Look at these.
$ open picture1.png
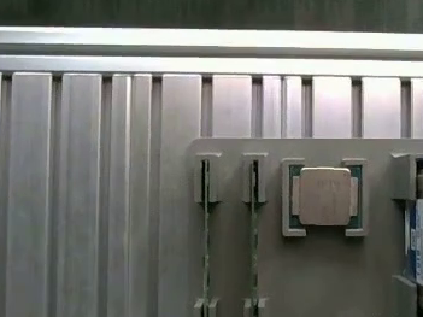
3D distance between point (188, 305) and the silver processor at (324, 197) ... 13.5 cm
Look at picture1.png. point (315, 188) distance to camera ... 34.7 cm
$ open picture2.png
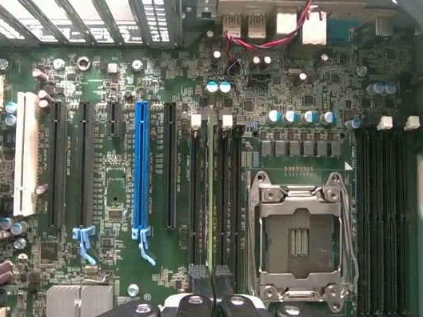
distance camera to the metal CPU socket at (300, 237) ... 23.5 cm
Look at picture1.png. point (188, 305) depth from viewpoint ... 36.9 cm
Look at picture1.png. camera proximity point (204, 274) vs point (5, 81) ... Point (204, 274)
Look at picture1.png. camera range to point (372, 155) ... 36.0 cm
